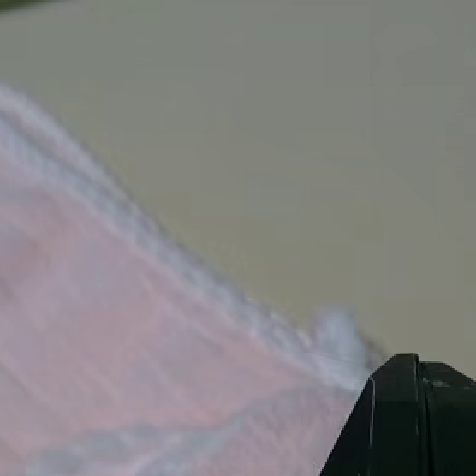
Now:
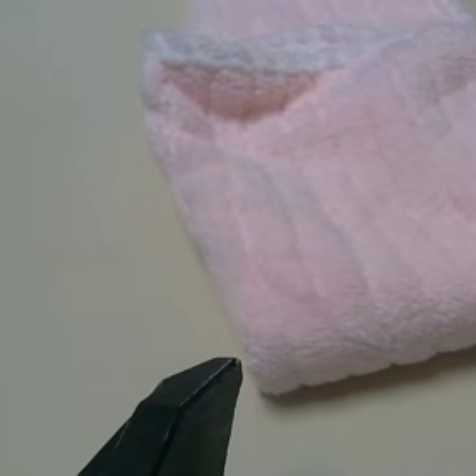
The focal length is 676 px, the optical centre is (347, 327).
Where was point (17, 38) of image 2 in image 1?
out of view
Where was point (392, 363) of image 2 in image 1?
out of view
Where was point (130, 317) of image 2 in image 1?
out of view
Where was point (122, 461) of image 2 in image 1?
on the gripper
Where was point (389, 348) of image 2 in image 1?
out of view
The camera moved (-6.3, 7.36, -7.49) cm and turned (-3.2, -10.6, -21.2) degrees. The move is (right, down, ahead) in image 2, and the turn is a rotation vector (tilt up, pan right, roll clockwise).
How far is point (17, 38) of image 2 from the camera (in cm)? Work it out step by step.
Match in image 1: out of view, so can't triangulate
Depth by eye: about 26.9 cm
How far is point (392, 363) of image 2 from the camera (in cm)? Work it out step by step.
Match in image 1: out of view, so can't triangulate
Depth by eye: about 17.8 cm
